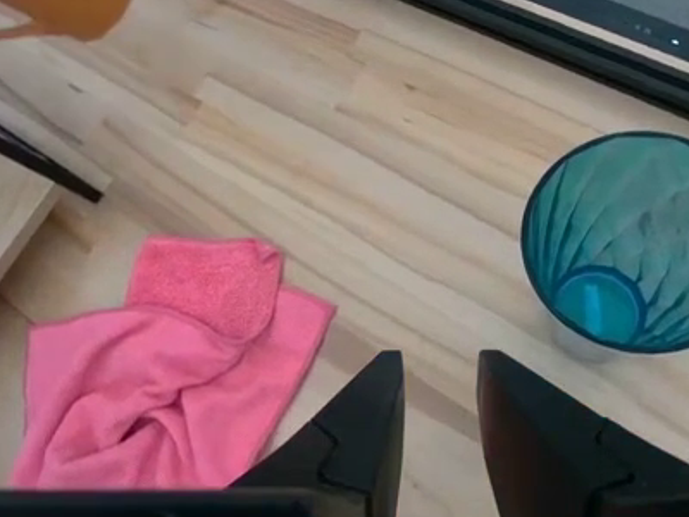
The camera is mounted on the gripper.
- What is the distance between the camera and the teal tumbler at (x=646, y=238)?
- 0.294 m
- Report the depth value at point (x=26, y=471).
- 0.422 m
- What is the distance between the camera and point (x=390, y=376)?
- 0.091 m
